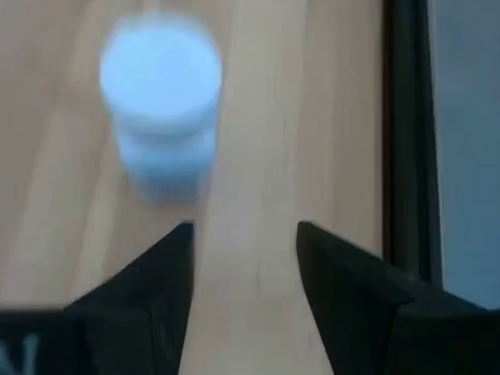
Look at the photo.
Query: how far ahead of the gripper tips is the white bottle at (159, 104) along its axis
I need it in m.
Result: 0.012 m in the pointing direction.
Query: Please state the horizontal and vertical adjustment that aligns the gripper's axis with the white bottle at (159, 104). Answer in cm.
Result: It's 2.8 cm to the left and 4.2 cm up.
